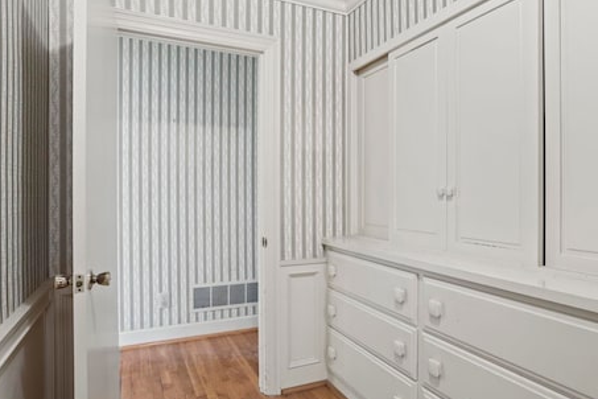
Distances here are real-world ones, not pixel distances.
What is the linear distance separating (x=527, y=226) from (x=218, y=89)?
2960mm

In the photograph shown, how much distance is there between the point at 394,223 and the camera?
2.28 meters

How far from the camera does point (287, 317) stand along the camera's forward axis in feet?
8.55

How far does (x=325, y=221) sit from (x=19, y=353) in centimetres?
167

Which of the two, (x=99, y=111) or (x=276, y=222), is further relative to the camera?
(x=276, y=222)

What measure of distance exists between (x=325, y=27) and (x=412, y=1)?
2.48 ft

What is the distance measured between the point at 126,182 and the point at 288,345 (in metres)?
1.91

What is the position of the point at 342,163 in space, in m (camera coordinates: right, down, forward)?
(0.30, -0.25, 2.79)

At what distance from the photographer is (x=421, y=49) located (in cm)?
206

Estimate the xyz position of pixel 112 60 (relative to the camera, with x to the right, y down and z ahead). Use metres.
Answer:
(-0.88, -0.67, 2.10)

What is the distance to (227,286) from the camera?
379cm

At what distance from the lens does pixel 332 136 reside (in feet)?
9.03

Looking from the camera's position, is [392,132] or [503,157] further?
[392,132]

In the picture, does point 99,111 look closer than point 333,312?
Yes

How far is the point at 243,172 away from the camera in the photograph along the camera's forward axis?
384 centimetres

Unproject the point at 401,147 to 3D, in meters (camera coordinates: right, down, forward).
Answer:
(0.57, -0.29, 2.22)

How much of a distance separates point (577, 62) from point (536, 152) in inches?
12.9

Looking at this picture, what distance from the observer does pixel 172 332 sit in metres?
3.61

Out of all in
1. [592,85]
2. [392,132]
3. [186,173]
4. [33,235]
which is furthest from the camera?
[186,173]

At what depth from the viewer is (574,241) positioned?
4.37ft

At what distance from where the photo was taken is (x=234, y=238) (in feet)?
12.6

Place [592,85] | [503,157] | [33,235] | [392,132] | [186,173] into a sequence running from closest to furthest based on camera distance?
[592,85], [503,157], [33,235], [392,132], [186,173]

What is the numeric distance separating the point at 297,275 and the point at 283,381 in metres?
0.64
